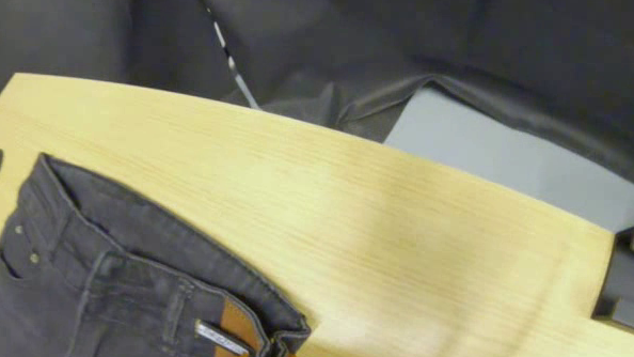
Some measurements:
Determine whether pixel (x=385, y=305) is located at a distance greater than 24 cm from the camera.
nope
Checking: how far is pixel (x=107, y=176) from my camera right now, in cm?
Somewhere near 20.6 cm.
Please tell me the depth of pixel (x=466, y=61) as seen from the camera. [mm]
I'd say 812 mm.
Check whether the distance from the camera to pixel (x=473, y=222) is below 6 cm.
nope
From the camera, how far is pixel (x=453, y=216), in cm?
Its depth is about 15.4 cm.
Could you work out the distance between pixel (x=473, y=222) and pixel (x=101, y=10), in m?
Approximately 0.632 m.
